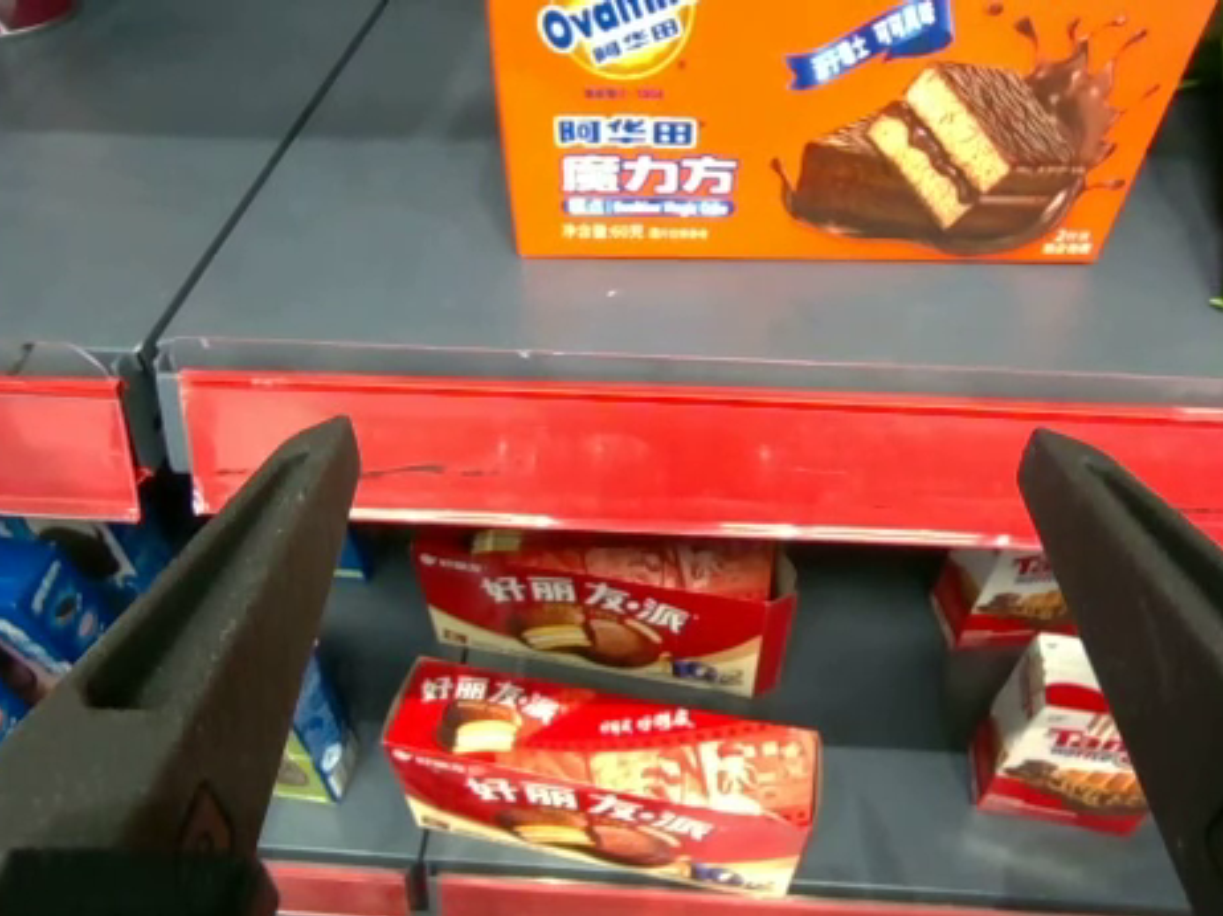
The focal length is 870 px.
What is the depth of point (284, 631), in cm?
9.6
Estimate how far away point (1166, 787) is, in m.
0.090
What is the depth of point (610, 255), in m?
0.268
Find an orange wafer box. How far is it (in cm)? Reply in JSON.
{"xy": [837, 120], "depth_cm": 23.5}
